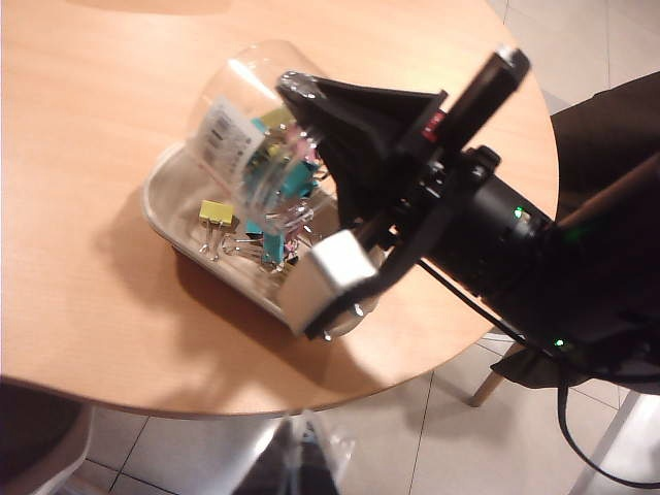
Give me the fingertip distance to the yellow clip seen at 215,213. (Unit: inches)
12.0 in
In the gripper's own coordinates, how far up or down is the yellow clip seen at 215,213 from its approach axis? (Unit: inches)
down by 3.1 in
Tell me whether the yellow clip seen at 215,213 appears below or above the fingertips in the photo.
above
